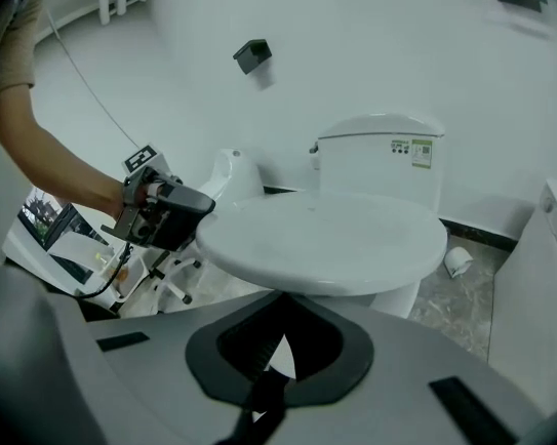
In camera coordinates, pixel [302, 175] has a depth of 43.4 inches.
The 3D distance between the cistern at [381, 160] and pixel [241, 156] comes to 34.0 inches.
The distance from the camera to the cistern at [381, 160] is 14.6 inches.
